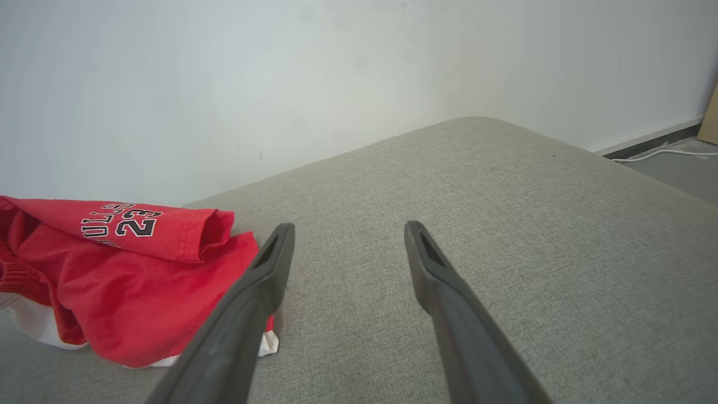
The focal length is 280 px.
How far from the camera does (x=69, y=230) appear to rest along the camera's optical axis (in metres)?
0.226

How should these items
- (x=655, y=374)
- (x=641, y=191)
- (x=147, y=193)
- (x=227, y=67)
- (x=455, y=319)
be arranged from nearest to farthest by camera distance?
(x=455, y=319) → (x=655, y=374) → (x=641, y=191) → (x=227, y=67) → (x=147, y=193)

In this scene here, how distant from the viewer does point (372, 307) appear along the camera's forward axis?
198 mm

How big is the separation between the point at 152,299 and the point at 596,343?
306 millimetres

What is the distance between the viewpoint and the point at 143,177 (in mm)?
574

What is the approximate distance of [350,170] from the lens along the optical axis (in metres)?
0.383

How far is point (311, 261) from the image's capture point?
24.6cm

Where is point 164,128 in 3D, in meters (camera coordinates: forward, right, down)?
(0.539, -0.384, -0.146)

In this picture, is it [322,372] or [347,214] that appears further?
[347,214]

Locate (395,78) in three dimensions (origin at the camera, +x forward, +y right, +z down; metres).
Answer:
(0.569, 0.079, -0.255)

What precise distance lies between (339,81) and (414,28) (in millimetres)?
177

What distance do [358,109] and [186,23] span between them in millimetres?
344

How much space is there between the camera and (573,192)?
247 millimetres

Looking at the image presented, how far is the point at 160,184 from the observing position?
0.587 meters

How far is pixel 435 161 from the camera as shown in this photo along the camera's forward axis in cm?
34.8

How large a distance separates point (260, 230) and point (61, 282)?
0.163 meters

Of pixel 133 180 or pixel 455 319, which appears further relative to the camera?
pixel 133 180

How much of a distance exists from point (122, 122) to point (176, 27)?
0.701ft

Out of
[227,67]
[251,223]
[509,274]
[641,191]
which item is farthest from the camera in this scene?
[227,67]

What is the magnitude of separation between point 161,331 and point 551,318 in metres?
0.261

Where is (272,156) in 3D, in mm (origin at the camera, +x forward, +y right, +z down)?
(602, -184, -98)

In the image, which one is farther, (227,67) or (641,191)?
(227,67)

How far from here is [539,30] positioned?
0.566 meters
